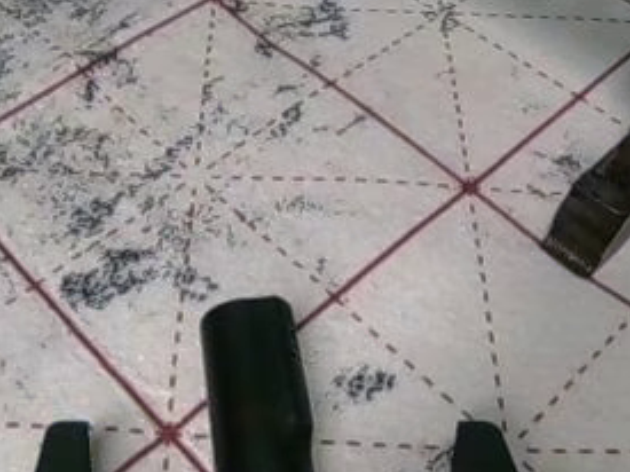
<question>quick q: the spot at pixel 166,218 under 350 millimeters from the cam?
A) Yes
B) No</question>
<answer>A</answer>
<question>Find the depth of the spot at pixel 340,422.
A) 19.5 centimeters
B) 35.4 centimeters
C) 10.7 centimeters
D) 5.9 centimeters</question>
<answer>A</answer>
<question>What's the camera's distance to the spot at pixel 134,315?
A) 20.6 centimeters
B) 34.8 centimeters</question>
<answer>A</answer>
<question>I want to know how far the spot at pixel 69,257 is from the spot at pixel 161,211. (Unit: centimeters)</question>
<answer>2.5 centimeters.</answer>
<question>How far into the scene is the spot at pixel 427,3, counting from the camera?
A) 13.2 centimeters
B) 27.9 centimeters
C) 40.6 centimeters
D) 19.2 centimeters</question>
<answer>B</answer>
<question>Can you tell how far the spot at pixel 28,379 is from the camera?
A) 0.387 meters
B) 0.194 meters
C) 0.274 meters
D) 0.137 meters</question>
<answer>B</answer>
